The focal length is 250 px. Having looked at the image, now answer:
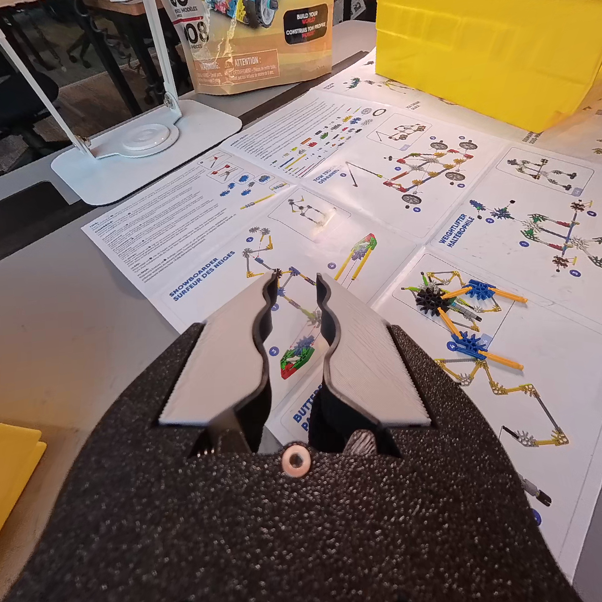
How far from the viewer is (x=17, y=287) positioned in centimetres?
22.9

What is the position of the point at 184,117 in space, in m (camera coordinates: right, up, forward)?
(-0.174, 0.274, 0.377)

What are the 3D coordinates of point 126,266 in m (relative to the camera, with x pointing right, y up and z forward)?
(-0.159, 0.031, 0.230)

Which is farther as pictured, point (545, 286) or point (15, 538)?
point (545, 286)

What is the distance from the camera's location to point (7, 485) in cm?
12.6

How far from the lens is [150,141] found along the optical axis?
0.329 metres

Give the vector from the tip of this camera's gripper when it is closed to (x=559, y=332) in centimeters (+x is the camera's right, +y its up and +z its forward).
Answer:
(17.2, -3.5, 1.5)

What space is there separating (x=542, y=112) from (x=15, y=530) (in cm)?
53.9

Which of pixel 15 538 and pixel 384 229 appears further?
pixel 384 229

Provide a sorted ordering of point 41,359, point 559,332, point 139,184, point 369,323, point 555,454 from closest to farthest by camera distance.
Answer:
point 369,323
point 555,454
point 559,332
point 41,359
point 139,184

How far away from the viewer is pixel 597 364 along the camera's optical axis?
0.156m

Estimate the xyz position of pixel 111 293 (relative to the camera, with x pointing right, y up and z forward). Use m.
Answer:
(-0.163, 0.006, 0.217)

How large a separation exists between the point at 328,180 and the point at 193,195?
148 mm

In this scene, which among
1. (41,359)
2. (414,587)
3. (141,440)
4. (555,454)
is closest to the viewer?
(414,587)

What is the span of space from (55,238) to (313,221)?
267 mm

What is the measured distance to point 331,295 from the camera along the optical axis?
0.369 ft

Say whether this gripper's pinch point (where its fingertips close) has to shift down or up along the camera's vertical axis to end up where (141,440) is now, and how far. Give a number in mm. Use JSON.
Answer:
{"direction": "down", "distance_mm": 47}

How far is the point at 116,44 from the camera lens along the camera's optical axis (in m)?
2.690

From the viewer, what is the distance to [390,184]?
261mm

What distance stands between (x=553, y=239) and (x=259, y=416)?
0.892 ft

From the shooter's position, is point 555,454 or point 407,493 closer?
point 407,493

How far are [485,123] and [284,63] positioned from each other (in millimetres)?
303

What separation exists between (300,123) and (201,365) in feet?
1.226

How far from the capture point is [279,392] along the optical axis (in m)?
0.163

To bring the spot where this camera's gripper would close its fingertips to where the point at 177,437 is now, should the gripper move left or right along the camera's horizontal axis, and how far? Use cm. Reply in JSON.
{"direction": "left", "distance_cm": 2.9}

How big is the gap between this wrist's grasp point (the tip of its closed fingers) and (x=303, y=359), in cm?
5.8

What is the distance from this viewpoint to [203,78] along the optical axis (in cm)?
40.2
